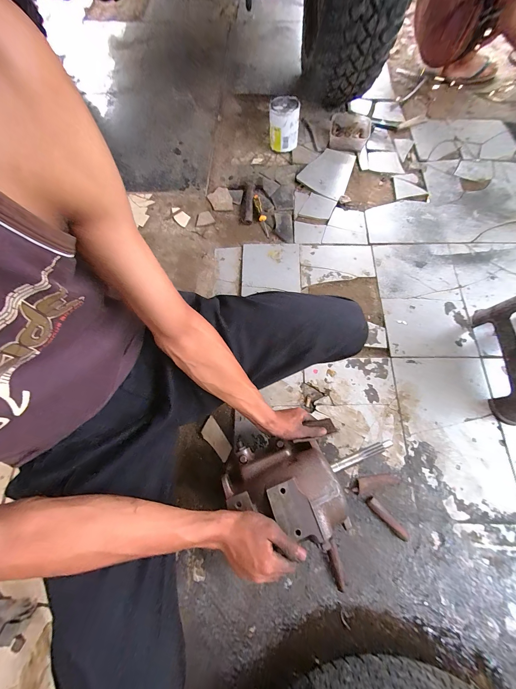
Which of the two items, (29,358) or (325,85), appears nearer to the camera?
(29,358)

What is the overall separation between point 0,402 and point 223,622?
2.119 feet

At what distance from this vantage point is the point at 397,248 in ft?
2.735

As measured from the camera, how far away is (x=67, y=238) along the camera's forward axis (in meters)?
0.206

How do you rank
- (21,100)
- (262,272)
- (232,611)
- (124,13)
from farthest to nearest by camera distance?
1. (124,13)
2. (262,272)
3. (232,611)
4. (21,100)

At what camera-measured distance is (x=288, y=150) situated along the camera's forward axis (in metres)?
0.986

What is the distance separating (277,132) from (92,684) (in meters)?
1.386

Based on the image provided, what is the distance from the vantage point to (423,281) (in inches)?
31.01

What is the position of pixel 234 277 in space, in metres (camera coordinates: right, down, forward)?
(-0.077, -0.223, 0.822)

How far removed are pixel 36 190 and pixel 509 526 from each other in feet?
3.251

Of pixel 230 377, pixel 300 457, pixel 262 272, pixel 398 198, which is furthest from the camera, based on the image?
pixel 398 198

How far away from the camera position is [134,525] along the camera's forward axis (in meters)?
0.321

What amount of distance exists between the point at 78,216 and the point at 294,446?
50.3cm

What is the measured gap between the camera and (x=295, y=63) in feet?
4.095

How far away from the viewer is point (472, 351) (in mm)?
710

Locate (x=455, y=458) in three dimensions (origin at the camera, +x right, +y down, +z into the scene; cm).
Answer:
(49.6, 28.6, 62.0)

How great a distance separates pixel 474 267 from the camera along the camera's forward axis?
0.803 metres

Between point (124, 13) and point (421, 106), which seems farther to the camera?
point (124, 13)

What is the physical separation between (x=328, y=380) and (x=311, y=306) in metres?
0.313

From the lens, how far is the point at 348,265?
816 mm

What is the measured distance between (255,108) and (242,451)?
1.365 metres

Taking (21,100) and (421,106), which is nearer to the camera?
(21,100)

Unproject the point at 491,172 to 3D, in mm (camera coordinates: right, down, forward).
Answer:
(870, -640, 921)
